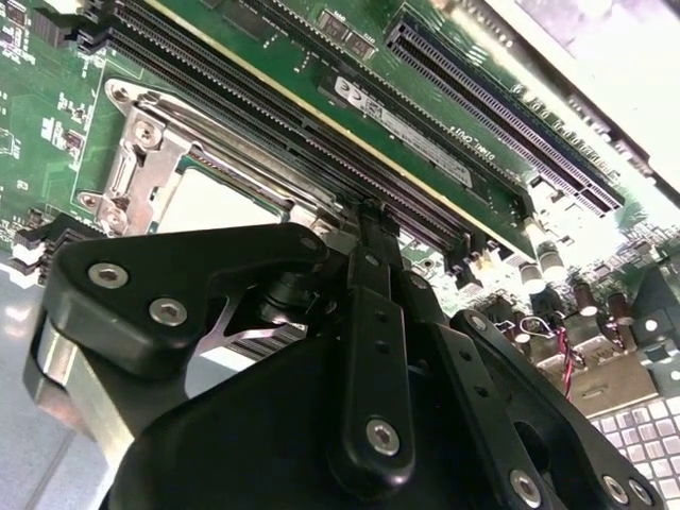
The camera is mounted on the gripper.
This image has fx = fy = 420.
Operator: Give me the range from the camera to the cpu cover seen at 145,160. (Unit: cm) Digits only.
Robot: 14.6
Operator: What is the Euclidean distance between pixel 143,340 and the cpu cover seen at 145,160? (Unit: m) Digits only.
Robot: 0.099
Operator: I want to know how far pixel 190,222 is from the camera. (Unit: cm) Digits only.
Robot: 16.1
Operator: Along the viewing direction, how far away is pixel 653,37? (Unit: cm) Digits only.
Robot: 4.6
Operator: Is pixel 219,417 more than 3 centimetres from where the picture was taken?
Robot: yep
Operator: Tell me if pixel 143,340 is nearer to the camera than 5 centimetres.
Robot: nope
